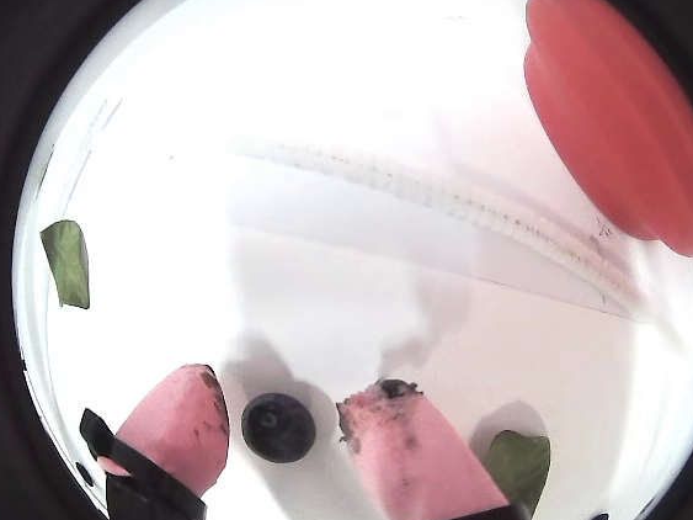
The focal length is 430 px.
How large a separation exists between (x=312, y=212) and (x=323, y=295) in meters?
0.025

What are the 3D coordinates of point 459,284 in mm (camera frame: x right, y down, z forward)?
(34, 7, 131)

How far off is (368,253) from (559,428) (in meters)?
0.079

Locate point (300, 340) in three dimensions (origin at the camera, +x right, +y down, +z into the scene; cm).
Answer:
(-1.4, 2.5, 13.1)

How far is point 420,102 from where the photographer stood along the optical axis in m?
0.132

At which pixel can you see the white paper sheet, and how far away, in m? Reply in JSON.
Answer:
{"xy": [356, 285], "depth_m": 0.131}

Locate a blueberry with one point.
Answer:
(278,425)

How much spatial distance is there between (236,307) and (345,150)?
58 mm

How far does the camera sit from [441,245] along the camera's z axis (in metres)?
0.131

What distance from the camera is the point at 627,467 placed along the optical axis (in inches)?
5.25

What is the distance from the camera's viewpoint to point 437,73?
132 mm

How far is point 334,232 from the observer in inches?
5.13

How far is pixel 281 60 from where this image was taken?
0.429 feet

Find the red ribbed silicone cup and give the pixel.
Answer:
[629,123]

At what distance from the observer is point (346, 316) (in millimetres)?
131

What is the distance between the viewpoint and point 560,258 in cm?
13.1
